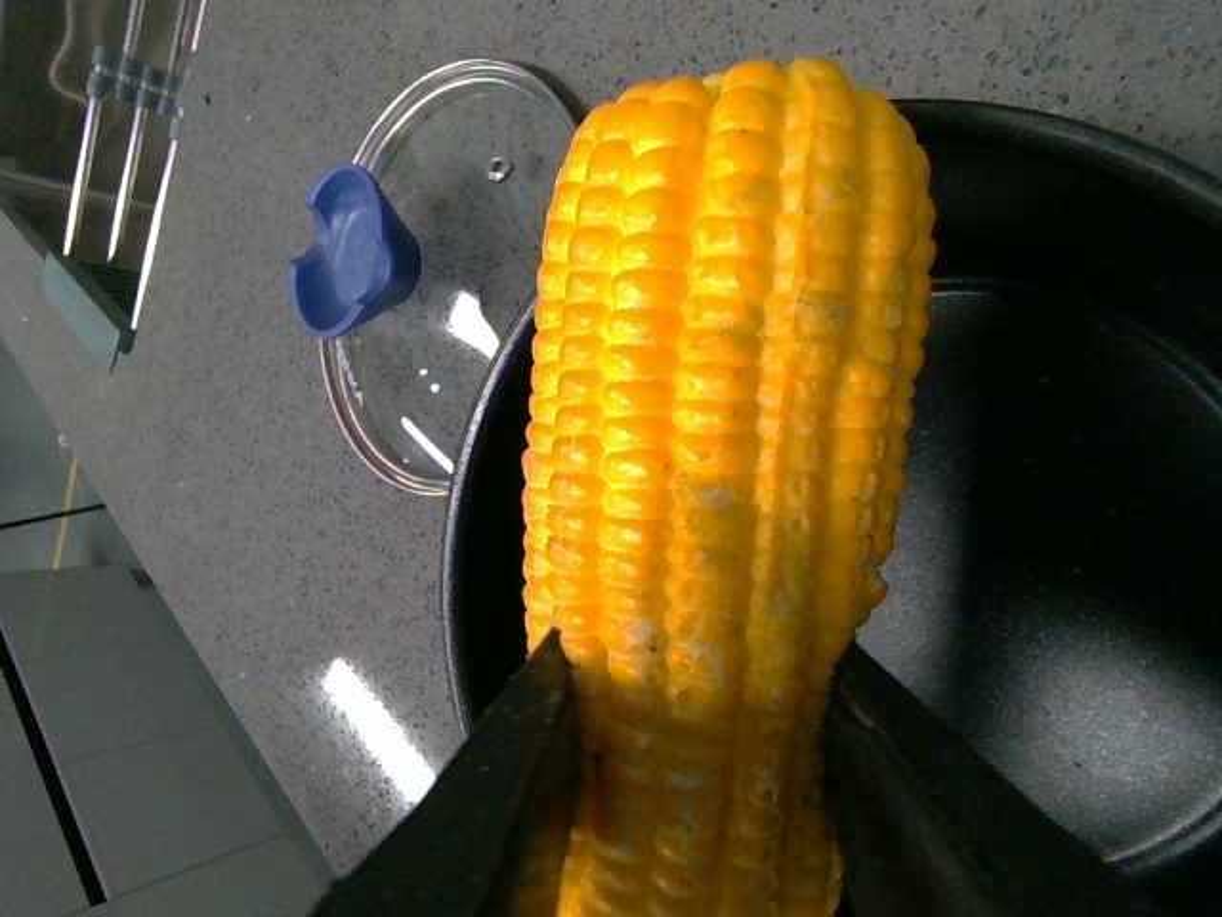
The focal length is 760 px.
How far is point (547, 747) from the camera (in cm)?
7.6
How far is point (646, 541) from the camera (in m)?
0.09
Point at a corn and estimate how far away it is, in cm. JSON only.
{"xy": [732, 319], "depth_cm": 8.3}
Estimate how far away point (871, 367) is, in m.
0.09
